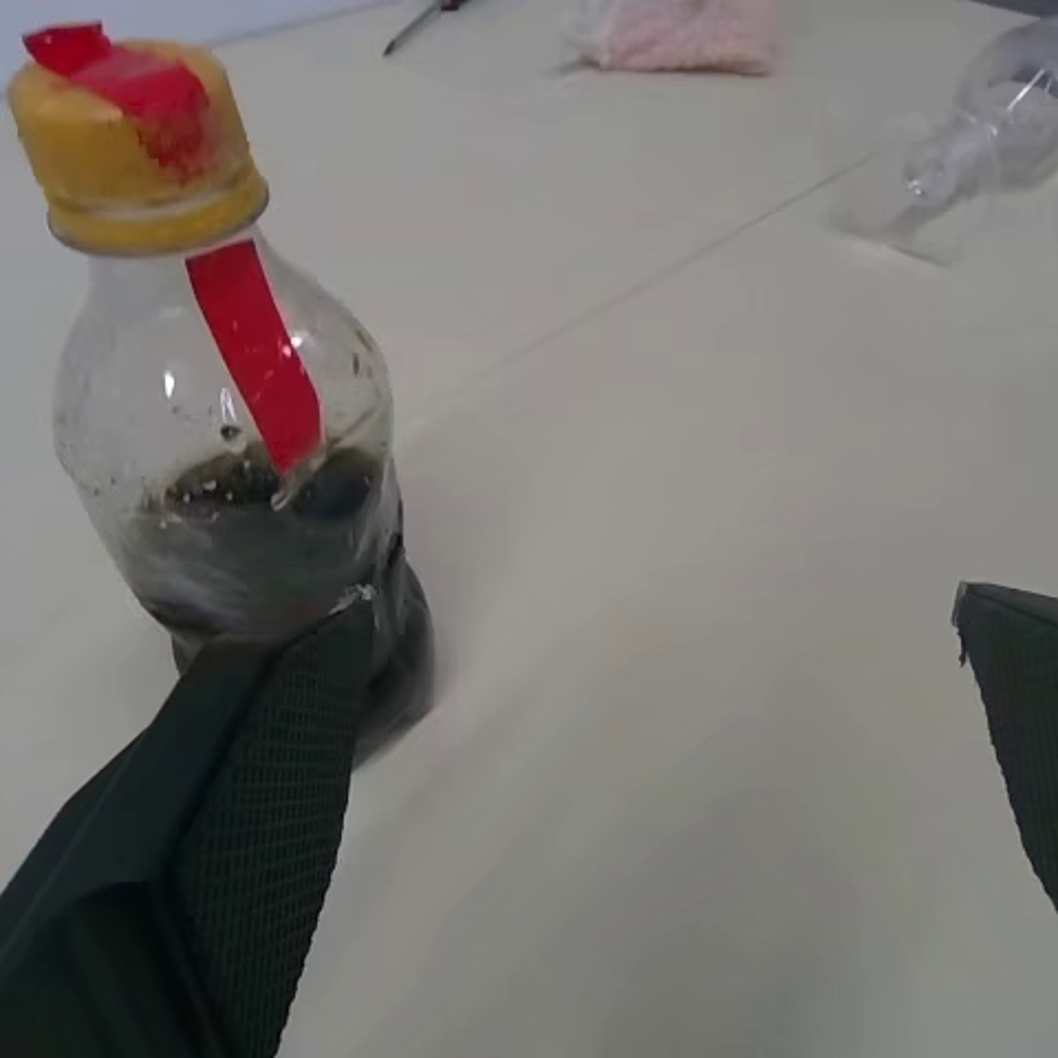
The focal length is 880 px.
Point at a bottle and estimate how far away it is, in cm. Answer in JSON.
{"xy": [225, 406], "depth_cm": 14.0}
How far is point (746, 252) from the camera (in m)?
0.40
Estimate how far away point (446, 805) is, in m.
0.22
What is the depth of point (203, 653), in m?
0.08
